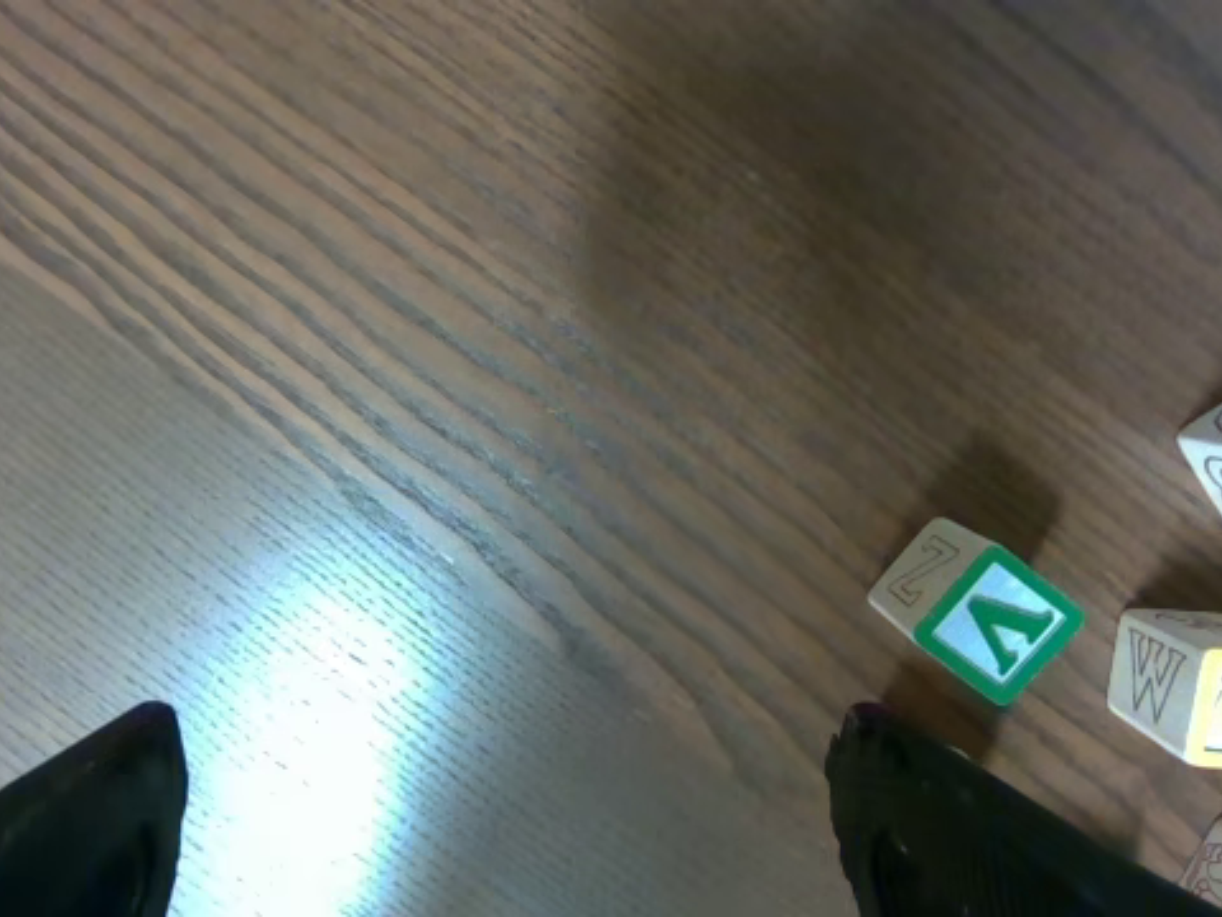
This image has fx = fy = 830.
Give your best guess for how wide the green block is.
a: 2.9 centimeters b: 9.0 centimeters c: 5.1 centimeters
=> a
